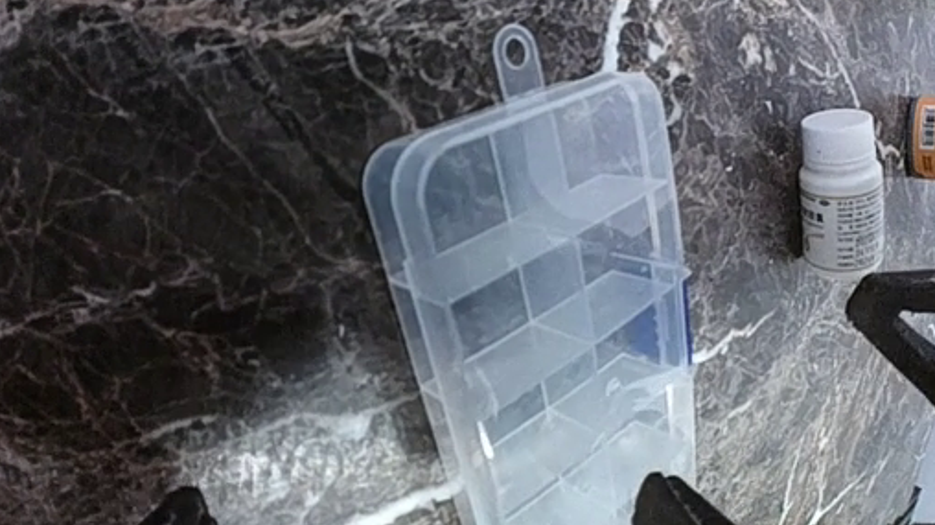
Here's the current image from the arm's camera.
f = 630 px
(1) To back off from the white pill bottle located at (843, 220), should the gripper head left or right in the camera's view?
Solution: Left.
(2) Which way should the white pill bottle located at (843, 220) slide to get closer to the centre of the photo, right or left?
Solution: Left.
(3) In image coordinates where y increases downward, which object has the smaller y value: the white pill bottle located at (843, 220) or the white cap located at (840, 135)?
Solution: The white cap.
